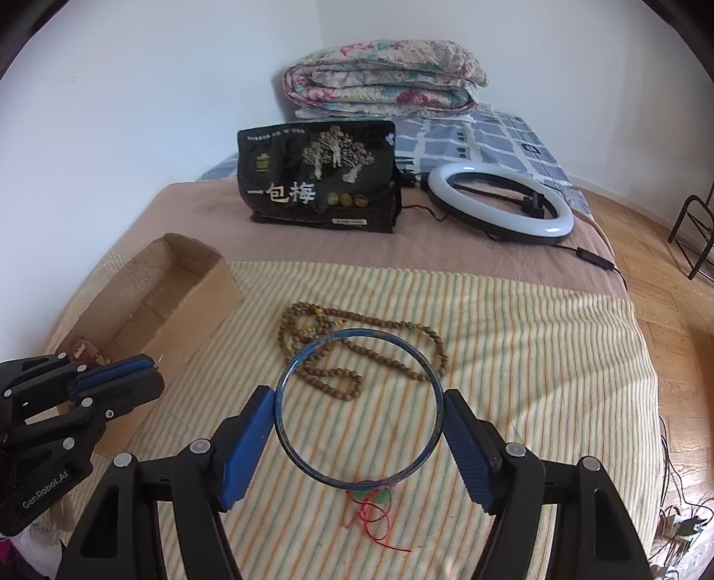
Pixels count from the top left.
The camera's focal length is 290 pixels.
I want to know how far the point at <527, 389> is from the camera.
0.207m.
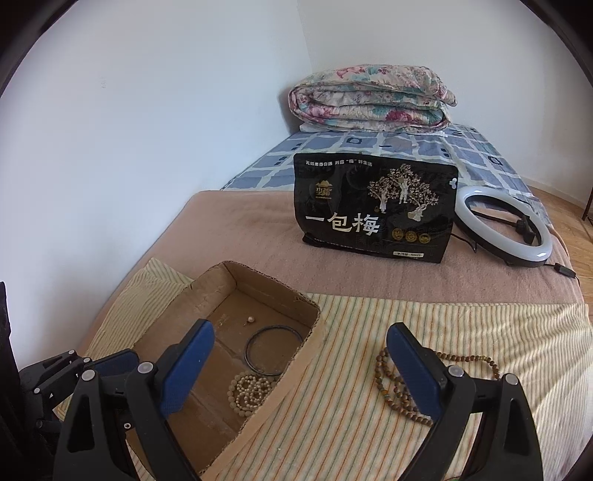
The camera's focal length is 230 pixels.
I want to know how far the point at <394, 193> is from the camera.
0.277m.
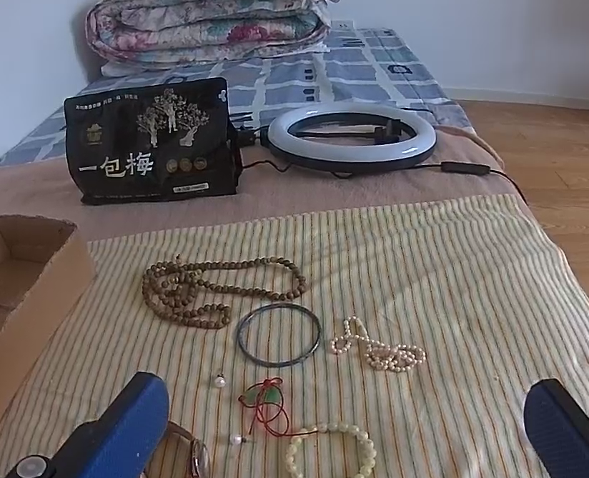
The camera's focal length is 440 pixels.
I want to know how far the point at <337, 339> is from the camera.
0.354m.
